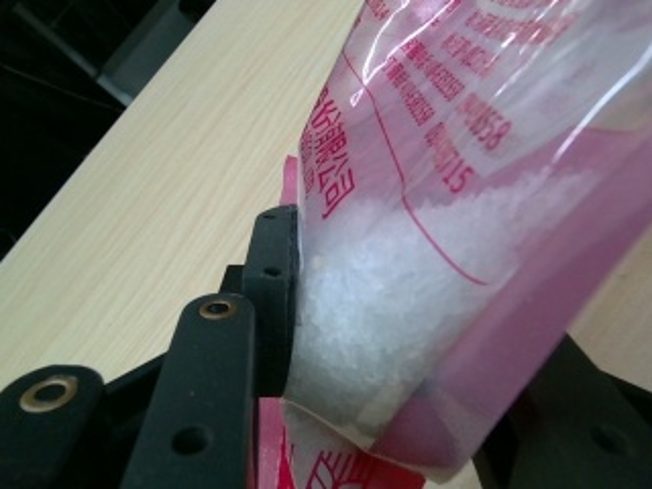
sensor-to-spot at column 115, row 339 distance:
275 mm.
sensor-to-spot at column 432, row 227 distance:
66 mm.
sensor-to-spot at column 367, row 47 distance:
113 mm.
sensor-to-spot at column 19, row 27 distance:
1320 mm.
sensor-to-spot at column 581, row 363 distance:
67 mm.
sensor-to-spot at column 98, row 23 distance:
1414 mm.
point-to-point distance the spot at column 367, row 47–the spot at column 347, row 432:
90 mm.
